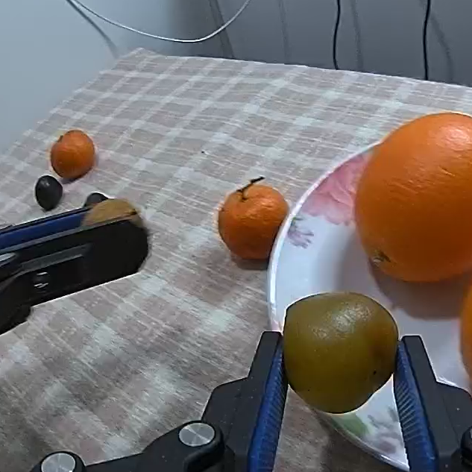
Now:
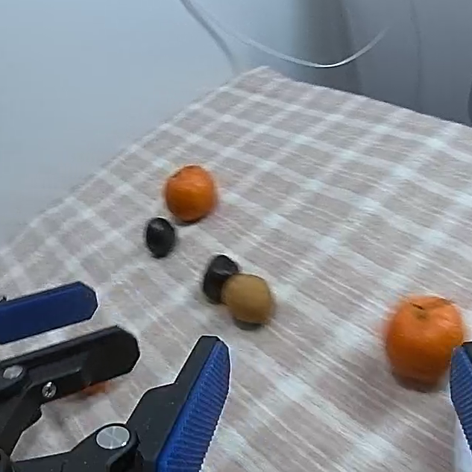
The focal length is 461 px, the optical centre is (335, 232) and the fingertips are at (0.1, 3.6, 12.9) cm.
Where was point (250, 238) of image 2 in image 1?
[122, 181]
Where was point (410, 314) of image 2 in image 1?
[235, 199]
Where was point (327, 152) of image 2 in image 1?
[188, 105]
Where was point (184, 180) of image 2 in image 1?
[66, 142]
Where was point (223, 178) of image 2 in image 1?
[102, 141]
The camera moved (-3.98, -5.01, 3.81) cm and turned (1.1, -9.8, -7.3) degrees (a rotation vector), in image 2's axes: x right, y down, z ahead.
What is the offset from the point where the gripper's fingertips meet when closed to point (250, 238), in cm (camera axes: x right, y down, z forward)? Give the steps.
In image 1: (122, 181)
Lens distortion: too large to triangulate
Estimated depth ≈ 29.0 cm
Right of the camera ≈ -5.5 cm
Down from the camera ≈ 0.4 cm
From the fingertips = (right, down, depth) - fingertips = (-5.5, 0.4, 29.0) - (0.1, 3.6, 12.9) = (-5.6, -3.2, 16.1) cm
Would closing now pinch that exact spot? no
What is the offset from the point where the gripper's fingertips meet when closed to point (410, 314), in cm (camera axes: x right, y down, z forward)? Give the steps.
In image 1: (235, 199)
Lens distortion: small
Corrected for the turn = (235, 199) rotated by (-1.1, 9.8, 7.3) degrees = (320, 201)
Disparity in y = 201 - 314 = -113 px
Pixels from centre = 201 - 232 = -31 px
Depth = (focal length * move down - pixels from centre * move ahead) / disparity = (461 * (-5.01) - (-31) * 3.81) / (-113) = (-2309.61 - (-118.11)) / (-113) = -2191.5 / (-113) = 19.4 cm
Right of the camera = (x - centre x) * depth / focal length = (410 - 335) * 19.4 / 461 = 3.2 cm
Down from the camera = (y - centre y) * depth / focal length = (314 - 232) * 19.4 / 461 = 3.5 cm
From the fingertips = (right, down, depth) - fingertips = (3.2, 3.5, 19.4) - (0.1, 3.6, 12.9) = (3.1, -0.1, 6.5) cm
Would closing now pinch that exact spot? no
